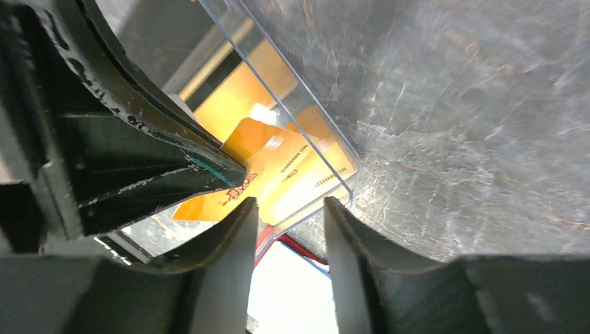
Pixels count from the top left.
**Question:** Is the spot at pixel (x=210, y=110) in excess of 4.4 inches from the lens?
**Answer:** Yep.

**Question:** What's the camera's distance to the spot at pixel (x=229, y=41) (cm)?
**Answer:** 22.5 centimetres.

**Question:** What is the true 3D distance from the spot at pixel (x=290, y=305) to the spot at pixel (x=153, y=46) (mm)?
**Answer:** 257 millimetres.

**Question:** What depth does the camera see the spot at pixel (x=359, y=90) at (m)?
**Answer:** 0.207 metres.

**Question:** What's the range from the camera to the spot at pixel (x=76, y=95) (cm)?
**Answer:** 9.1 centimetres.

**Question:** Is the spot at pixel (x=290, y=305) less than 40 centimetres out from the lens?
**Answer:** Yep.

